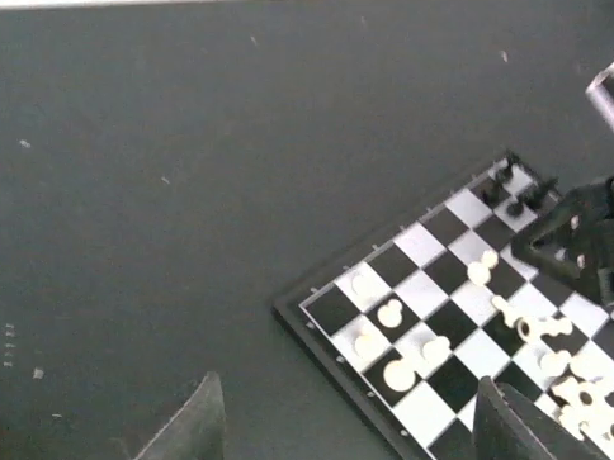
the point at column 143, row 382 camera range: 13.2 inches
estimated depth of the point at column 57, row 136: 17.5 inches
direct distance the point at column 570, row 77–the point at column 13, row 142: 23.2 inches
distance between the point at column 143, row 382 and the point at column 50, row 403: 2.2 inches
